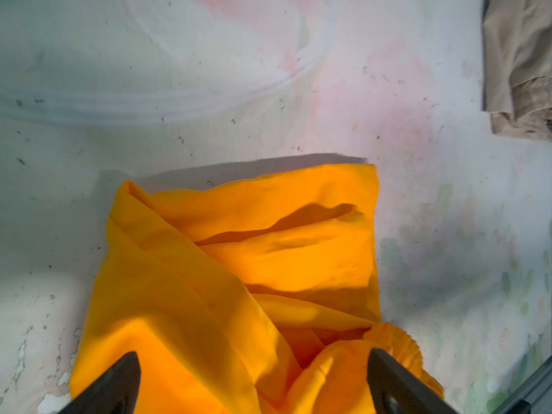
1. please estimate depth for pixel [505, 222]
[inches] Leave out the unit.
16.3
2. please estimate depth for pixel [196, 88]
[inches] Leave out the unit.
6.4
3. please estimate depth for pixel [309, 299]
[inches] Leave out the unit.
7.5
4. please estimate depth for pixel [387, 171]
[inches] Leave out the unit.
10.4
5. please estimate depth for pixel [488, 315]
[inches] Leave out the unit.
15.3
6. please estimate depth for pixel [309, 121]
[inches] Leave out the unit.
8.4
